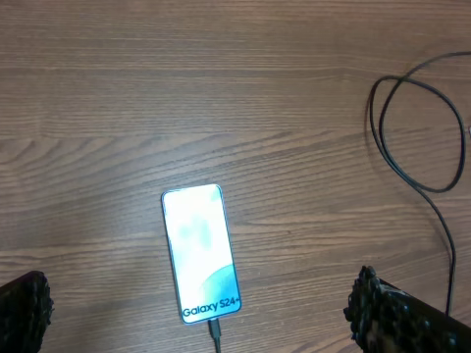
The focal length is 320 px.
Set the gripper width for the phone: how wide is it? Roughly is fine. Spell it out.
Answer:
Seventy-four millimetres.
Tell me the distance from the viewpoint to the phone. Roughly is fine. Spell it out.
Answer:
Three hundred eighty-nine millimetres.
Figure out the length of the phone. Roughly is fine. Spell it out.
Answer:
One hundred fifty-seven millimetres.
